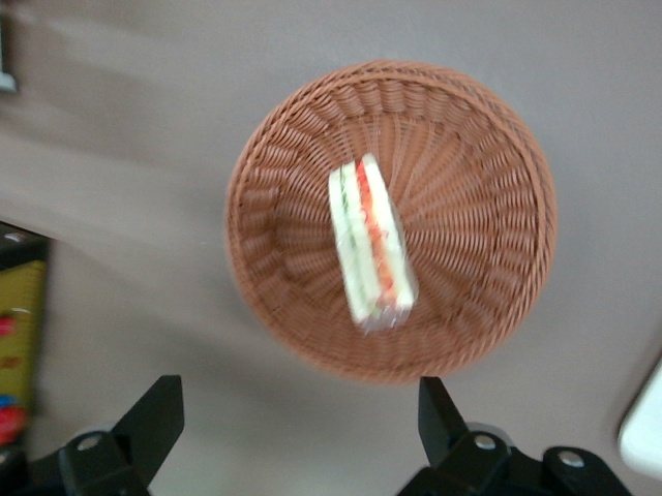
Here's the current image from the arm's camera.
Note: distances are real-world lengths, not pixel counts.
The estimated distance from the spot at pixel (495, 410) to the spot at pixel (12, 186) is 595 millimetres.
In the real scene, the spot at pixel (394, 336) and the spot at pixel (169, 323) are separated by 260 millimetres, point to point.
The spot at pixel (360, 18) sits 367 millimetres from the camera.
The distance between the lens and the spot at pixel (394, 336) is 415 millimetres.
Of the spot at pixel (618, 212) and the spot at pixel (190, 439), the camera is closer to the spot at pixel (618, 212).
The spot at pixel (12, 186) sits 443 millimetres from the camera.
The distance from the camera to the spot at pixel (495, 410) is 450 millimetres.
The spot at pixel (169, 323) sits 466 millimetres from the camera.
